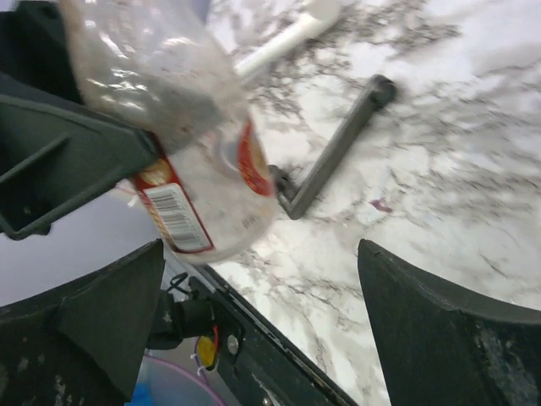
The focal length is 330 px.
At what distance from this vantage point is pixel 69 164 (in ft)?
0.417

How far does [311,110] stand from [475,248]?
0.256 meters

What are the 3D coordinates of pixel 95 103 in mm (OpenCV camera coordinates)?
(-64, -37, 118)

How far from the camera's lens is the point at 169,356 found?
72.1 centimetres

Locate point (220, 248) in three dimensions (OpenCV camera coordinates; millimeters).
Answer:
(-23, 18, 143)

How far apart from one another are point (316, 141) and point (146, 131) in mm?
330

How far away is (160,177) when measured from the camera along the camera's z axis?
0.409 feet

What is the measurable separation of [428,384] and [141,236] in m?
0.772

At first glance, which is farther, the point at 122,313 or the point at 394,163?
the point at 394,163

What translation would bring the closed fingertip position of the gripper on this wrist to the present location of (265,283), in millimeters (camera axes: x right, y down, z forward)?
(-6, 96, 339)

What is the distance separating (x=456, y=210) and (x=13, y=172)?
1.001ft

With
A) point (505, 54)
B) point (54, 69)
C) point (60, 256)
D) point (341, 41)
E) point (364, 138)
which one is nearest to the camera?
point (54, 69)

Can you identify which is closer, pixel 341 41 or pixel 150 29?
pixel 150 29

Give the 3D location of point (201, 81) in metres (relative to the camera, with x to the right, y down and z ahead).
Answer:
(-0.026, -0.044, 0.118)

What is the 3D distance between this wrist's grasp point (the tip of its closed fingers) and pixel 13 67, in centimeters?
14.8

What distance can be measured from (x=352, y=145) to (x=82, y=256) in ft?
2.036

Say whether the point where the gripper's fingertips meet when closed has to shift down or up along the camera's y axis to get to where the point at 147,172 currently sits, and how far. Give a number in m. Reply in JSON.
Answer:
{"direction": "up", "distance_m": 0.032}

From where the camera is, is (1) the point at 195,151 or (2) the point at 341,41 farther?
(2) the point at 341,41

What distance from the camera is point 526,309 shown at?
7.5 centimetres

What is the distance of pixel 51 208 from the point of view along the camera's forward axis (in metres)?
0.140

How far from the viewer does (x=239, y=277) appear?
0.540 m

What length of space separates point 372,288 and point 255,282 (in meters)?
0.392

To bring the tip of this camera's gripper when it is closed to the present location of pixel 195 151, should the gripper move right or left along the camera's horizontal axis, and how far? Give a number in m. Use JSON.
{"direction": "left", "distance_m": 0.023}

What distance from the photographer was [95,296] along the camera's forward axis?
0.301ft

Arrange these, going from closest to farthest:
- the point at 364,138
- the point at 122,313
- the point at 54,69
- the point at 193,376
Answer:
the point at 122,313 < the point at 54,69 < the point at 364,138 < the point at 193,376

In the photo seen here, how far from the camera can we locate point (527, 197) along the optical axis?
0.246 m

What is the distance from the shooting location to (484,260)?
0.873ft
